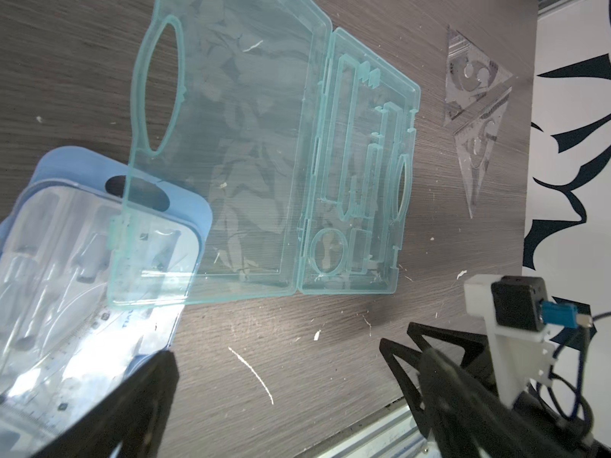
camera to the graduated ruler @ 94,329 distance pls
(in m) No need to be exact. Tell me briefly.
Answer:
The depth of the graduated ruler @ 94,329 is 0.16 metres.
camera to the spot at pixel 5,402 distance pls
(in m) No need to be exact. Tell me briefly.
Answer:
The depth of the spot at pixel 5,402 is 0.14 metres.
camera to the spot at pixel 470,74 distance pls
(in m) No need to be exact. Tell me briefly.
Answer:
The depth of the spot at pixel 470,74 is 0.44 metres.
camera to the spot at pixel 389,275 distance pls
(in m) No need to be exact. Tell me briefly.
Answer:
The depth of the spot at pixel 389,275 is 0.34 metres.
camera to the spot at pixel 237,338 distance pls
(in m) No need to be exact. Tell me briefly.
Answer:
The depth of the spot at pixel 237,338 is 0.23 metres.
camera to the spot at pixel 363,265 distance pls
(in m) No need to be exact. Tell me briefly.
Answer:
The depth of the spot at pixel 363,265 is 0.31 metres.
